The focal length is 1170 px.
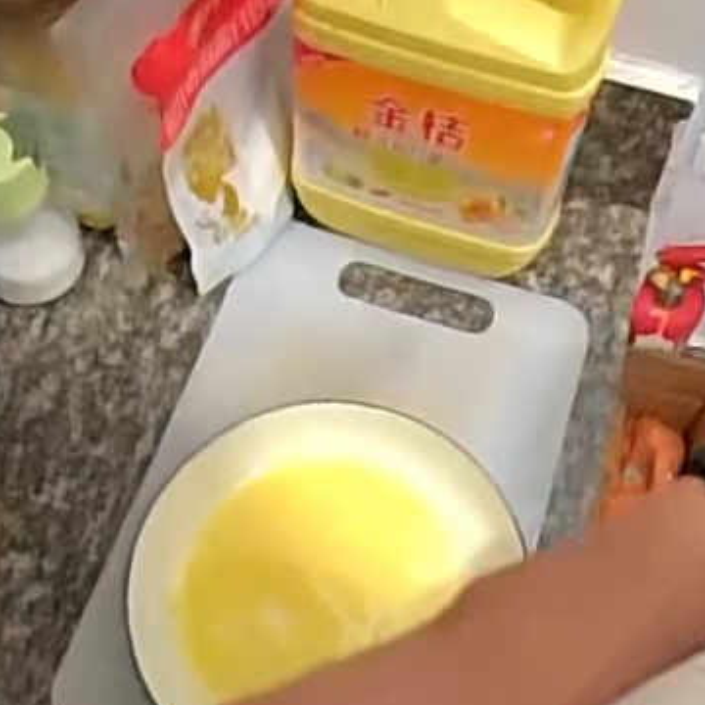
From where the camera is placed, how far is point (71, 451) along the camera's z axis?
0.608 m

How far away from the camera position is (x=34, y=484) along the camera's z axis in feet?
1.965

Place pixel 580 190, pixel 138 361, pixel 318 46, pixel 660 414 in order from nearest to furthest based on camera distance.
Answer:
pixel 318 46 < pixel 138 361 < pixel 580 190 < pixel 660 414

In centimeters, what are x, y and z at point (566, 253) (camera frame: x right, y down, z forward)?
(12.6, -5.8, 68.1)

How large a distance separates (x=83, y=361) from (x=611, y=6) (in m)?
0.327

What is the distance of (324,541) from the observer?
22.29 inches

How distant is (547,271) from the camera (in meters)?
0.669

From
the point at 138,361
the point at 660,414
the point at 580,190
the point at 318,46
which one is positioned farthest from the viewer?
the point at 660,414

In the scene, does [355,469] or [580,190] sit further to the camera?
[580,190]

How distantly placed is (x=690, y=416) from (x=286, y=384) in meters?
0.817

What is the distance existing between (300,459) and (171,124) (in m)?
0.175

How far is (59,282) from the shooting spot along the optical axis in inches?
24.91

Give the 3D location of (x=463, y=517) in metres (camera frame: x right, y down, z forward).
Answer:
(0.055, 0.081, 0.580)

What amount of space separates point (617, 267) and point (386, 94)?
20.1 cm

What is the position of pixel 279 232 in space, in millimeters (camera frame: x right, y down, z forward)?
(-42, -69, 664)

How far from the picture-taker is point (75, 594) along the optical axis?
0.572m

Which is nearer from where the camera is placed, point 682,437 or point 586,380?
point 586,380

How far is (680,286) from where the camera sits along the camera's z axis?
1.246m

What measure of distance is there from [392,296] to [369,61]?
0.526 feet

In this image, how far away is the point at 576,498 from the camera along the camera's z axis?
613 mm

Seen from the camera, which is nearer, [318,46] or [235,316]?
[318,46]

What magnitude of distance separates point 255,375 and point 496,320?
139 millimetres

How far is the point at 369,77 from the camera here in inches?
21.65
